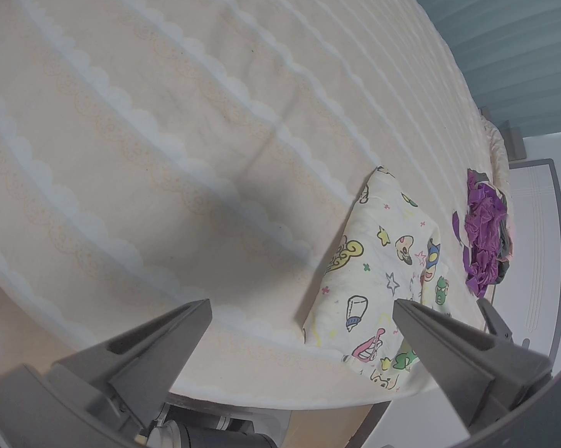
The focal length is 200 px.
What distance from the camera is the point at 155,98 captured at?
122 mm

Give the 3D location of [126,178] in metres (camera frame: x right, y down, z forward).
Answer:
(-0.107, -0.029, 0.118)

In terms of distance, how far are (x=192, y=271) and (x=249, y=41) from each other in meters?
0.217

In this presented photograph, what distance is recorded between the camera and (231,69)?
147mm

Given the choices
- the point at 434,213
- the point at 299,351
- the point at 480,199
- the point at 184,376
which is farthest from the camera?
the point at 480,199

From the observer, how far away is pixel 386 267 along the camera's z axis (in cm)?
17.8

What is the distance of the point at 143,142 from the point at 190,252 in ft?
0.281

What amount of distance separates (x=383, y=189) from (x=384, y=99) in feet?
0.558

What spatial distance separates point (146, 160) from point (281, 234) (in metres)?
0.119

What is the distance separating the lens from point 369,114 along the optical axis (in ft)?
0.748

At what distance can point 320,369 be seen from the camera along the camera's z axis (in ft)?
0.635

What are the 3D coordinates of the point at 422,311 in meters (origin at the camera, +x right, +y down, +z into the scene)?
(0.060, 0.039, 0.070)

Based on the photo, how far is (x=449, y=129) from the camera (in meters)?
0.390

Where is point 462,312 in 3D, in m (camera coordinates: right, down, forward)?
(0.561, 0.296, 0.452)

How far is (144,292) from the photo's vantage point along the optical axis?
0.403ft

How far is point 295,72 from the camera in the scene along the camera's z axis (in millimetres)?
176

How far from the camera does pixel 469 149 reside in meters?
0.494

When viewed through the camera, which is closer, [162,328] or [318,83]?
[162,328]

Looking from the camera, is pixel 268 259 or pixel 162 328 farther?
pixel 268 259

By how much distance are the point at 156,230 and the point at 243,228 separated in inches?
2.50

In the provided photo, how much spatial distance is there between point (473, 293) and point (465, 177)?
1.408 ft

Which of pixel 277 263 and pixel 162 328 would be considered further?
pixel 277 263

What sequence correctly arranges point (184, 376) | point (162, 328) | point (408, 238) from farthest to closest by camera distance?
point (408, 238)
point (184, 376)
point (162, 328)
